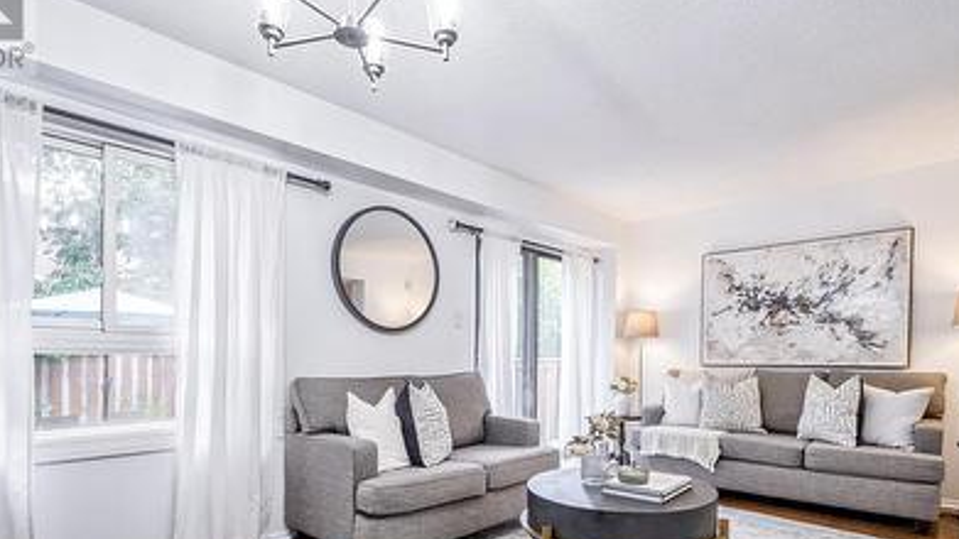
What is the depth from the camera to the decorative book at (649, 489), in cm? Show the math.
Edges: (607, 480), (689, 490)
True size across the view ≈ 36.1 cm
Apparent size = √((689 - 607)² + (490 - 480)²) = 83 px
Focal length ≈ 550 px
Distance from the camera = focal length × true size / apparent size = 550 × 36.1 / 83 = 239.2 cm
